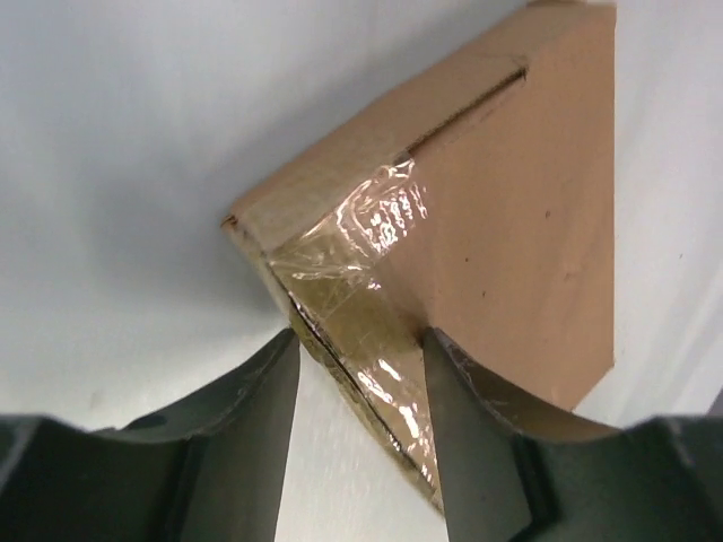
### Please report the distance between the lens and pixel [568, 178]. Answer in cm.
15.3

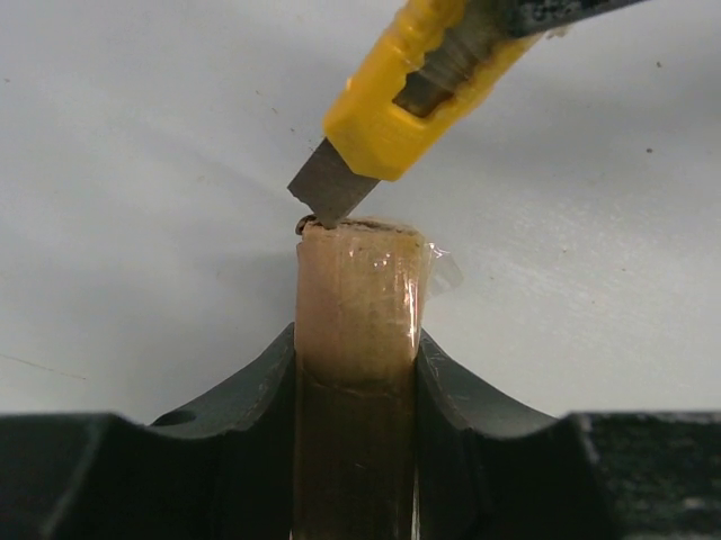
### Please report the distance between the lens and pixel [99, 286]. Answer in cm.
24.2

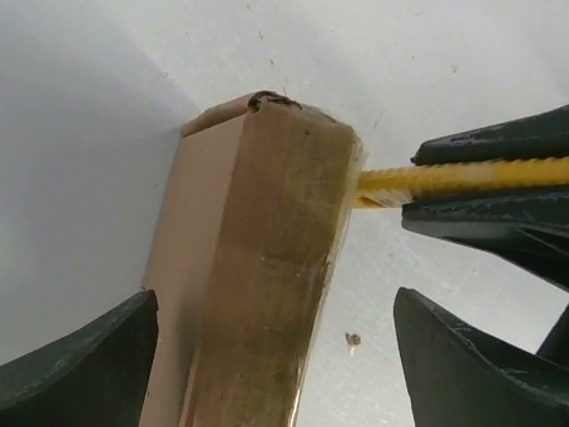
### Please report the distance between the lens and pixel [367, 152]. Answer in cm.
29.3

